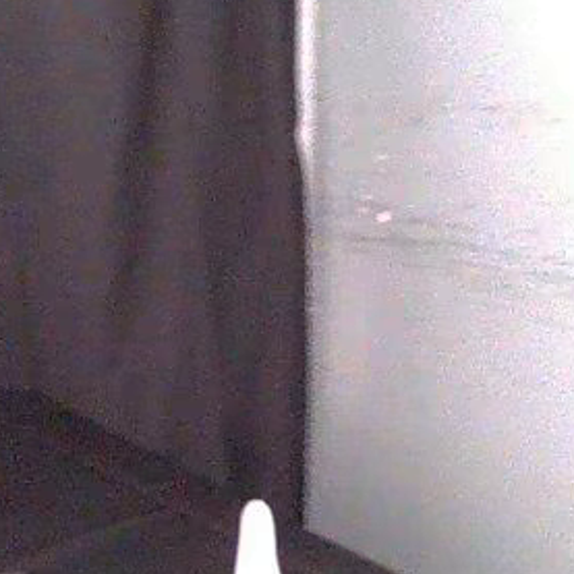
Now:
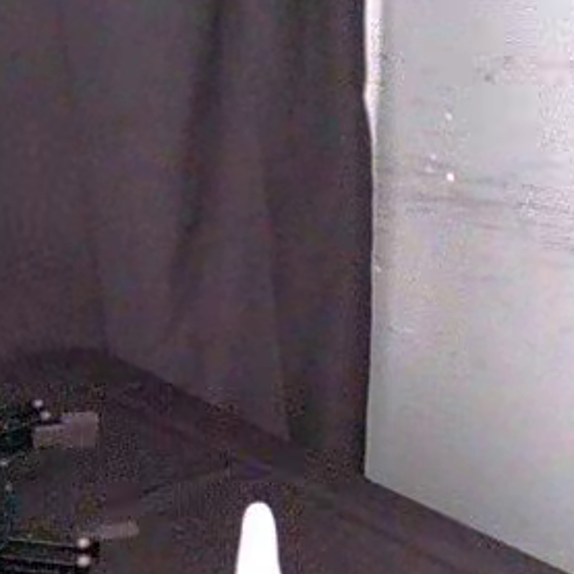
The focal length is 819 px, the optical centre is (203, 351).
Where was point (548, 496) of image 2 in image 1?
[487, 539]
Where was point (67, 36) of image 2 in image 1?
out of view
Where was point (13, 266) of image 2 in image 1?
out of view
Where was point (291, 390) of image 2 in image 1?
[230, 433]
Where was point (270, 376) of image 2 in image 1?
[209, 418]
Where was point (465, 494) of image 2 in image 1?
[406, 538]
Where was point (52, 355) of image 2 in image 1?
out of view
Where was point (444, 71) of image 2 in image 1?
[376, 113]
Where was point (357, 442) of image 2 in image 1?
[298, 486]
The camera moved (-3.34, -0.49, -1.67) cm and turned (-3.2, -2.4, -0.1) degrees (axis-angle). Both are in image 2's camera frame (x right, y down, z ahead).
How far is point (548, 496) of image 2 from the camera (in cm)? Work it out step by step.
Same point in image 1: (487, 539)
Lens distortion: small
Corrected for the turn = (487, 539) rotated by (3.2, 2.4, 0.1) degrees = (522, 494)
Shift in x = 522 − 548 = -26 px
Pixels from centre = 522 − 203 = 319 px
Depth = (focal length × move right − pixels from centre × move ahead) / shift = (819 × (-3.34) − 319 × (-1.67)) / (-26) = (-2735.46 − (-532.73)) / (-26) = -2202.73 / (-26) = 84.7 cm
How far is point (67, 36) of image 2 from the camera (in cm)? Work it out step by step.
Same point in image 1: out of view, so can't triangulate
Depth by eye ≈ 79.5 cm
